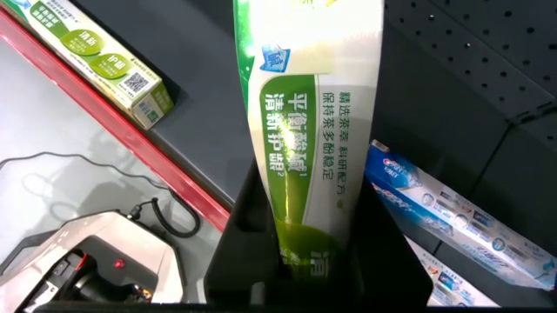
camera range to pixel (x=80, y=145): 46 inches.
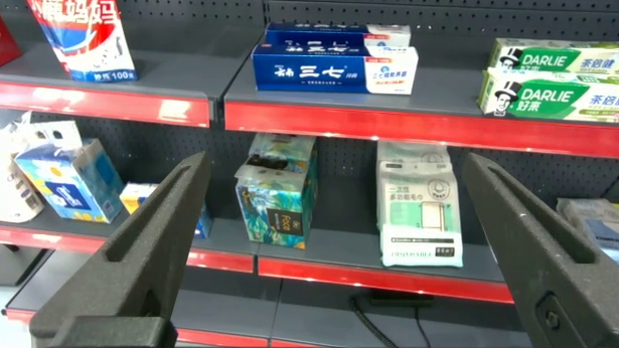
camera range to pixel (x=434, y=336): 38 inches.
